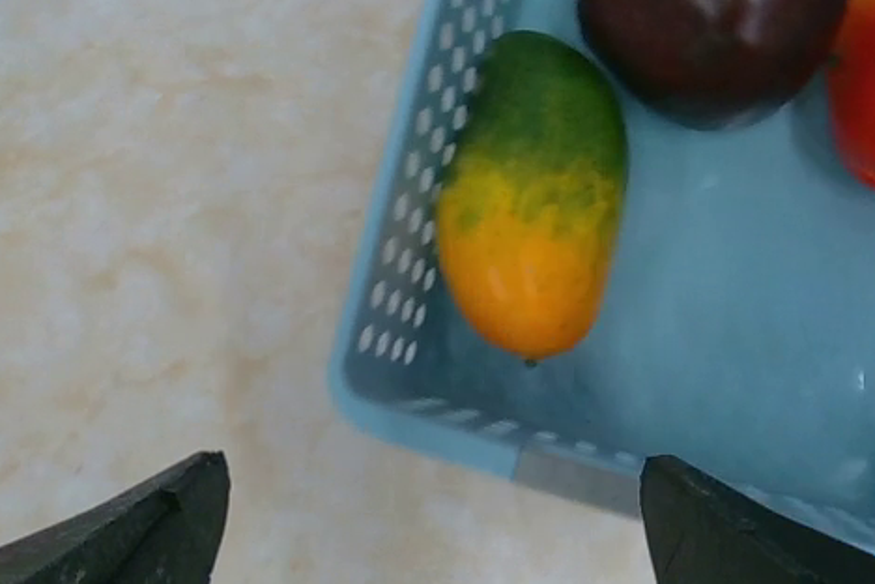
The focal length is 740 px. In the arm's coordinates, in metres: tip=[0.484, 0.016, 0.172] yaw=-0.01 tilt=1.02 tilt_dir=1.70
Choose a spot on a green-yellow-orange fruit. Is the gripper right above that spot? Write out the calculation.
Green-yellow-orange fruit: at (531, 195)
Going straight down, the gripper lands at: (489, 468)
Offset right in the picture ~ 0.012 m
Offset up in the picture ~ 0.088 m
Picture right, in the arm's axes = (cos(yaw), sin(yaw)) = (cos(-0.01), sin(-0.01)) = (1.000, -0.010)
Picture up, in the arm's axes = (-sin(yaw), cos(yaw)) = (0.010, 1.000)
Move = offset right * picture right + offset up * picture up = 0.012 * (1.000, -0.010) + 0.088 * (0.010, 1.000) = (0.013, 0.088) m
Goal = tip + move = (0.484, 0.016) + (0.013, 0.088) = (0.497, 0.104) m
Distance to move = sqrt(0.013**2 + 0.088**2) = 0.089 m
Lined up (within 0.02 m)? 0.089 >= 0.02, so no
